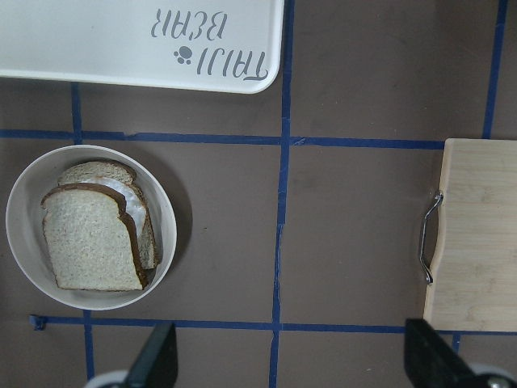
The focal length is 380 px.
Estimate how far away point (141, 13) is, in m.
0.413
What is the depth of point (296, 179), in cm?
45.0
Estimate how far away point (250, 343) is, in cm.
49.1
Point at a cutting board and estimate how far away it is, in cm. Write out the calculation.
Location: (471, 295)
Edges: (470, 140), (470, 330)
Apparent span = 330 − 140 = 190 px
Real span ≈ 23.7 cm
Distance = focal length × real span ÷ apparent span = 380 × 23.7 ÷ 190 = 47.4 cm
